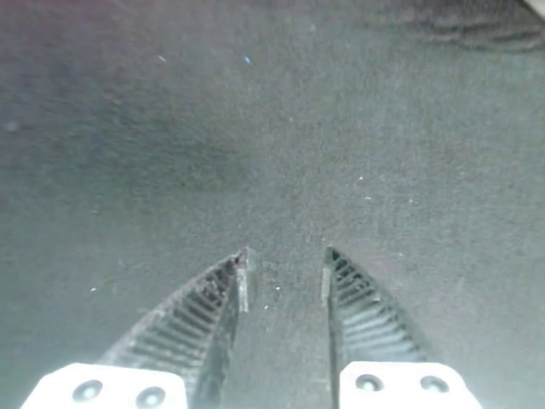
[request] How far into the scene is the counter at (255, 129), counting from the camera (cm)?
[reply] Around 16.8 cm.
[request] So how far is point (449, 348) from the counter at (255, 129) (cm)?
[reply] Around 13.9 cm, point to point.
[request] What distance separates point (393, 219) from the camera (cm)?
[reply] Roughly 17.8 cm.
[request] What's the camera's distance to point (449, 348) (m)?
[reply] I'd say 0.187 m.
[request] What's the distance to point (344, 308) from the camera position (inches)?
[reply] Point (344, 308) sits about 3.9 in away.
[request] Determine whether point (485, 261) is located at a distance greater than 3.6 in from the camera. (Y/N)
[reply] Y
